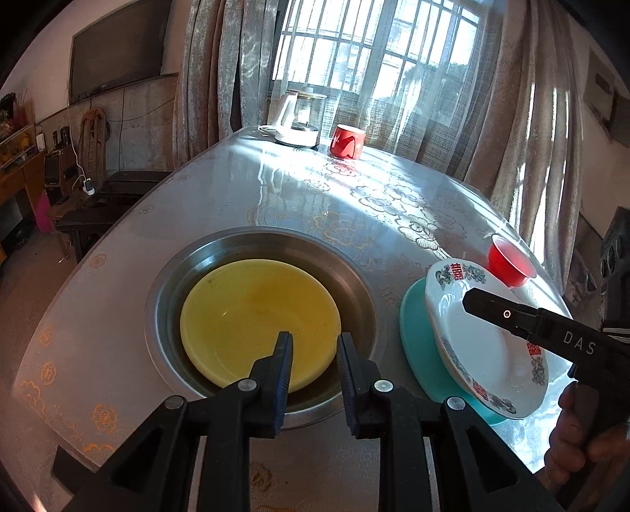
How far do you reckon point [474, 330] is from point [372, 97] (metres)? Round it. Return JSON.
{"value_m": 1.09}
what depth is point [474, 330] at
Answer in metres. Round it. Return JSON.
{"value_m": 0.22}
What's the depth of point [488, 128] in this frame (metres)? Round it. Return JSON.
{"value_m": 0.72}
